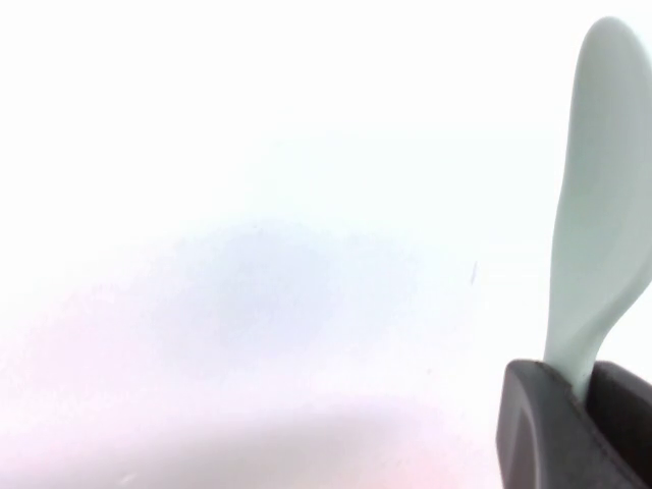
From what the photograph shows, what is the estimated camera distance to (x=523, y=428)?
3.93 inches

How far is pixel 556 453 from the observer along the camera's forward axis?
0.264 feet

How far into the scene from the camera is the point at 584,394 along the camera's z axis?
0.344 ft

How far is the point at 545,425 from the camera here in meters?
0.088

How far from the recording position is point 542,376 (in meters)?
0.103

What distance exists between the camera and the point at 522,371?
106 mm

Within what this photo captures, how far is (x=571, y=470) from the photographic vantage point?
0.077 m
